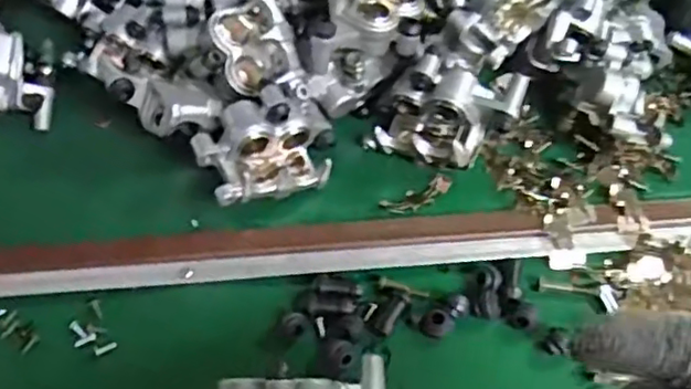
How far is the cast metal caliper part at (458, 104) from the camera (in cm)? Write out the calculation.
Edge pixels: (392, 87), (517, 118)
Real size ≈ 9.4 cm
Apparent size = √((517 − 392)² + (118 − 87)²) = 129 px
Focal length ≈ 680 px
Distance from the camera = focal length × real size / apparent size = 680 × 9.4 / 129 = 49.6 cm
